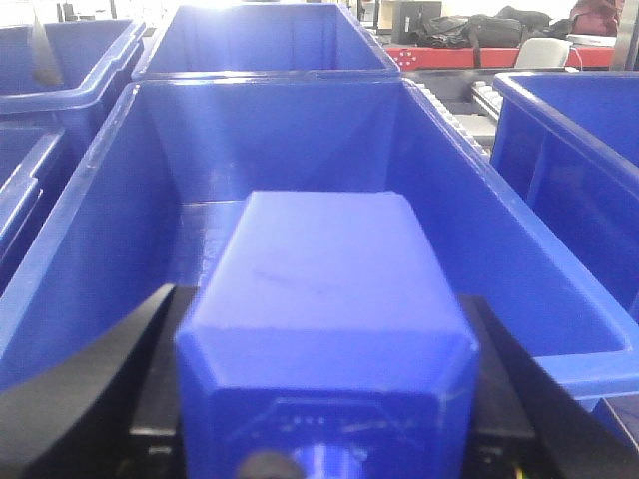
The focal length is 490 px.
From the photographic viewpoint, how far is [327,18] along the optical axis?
0.966m

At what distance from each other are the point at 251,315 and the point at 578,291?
0.283 metres

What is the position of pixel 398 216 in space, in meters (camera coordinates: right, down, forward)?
(0.019, 0.000, 0.101)

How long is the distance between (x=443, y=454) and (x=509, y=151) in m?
0.611

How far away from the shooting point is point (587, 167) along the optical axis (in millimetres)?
472

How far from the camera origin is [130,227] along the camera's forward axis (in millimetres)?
470

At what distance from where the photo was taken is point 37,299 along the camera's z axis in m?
0.282

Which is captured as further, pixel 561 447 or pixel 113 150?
pixel 113 150

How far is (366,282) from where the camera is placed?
0.261 feet

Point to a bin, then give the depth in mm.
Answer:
[70, 250], 331 mm

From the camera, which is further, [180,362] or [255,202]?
[255,202]

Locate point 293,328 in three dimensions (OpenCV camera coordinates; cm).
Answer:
(-0.2, 1.6, 6.9)

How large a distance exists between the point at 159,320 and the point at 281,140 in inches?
21.23

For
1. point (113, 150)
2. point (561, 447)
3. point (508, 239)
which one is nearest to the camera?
point (561, 447)

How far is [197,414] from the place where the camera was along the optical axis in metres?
0.066

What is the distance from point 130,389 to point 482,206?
0.372 metres

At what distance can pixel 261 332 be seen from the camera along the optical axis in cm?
6.9

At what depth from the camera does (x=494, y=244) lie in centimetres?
38.9
